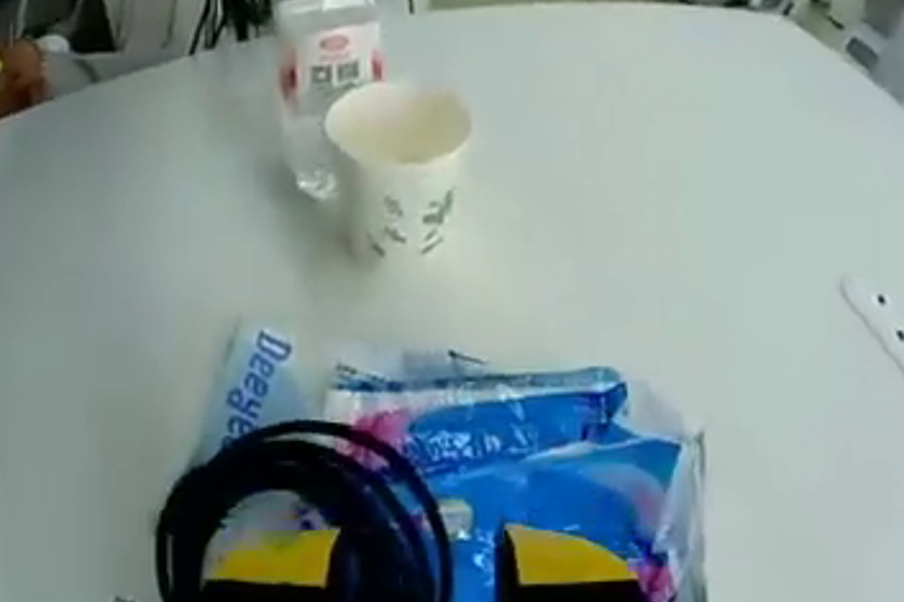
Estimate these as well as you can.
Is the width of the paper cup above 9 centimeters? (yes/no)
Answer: no
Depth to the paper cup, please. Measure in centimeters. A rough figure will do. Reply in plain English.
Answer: Maybe 27 centimeters.
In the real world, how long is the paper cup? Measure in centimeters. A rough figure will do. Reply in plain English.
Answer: My estimate is 9 centimeters.
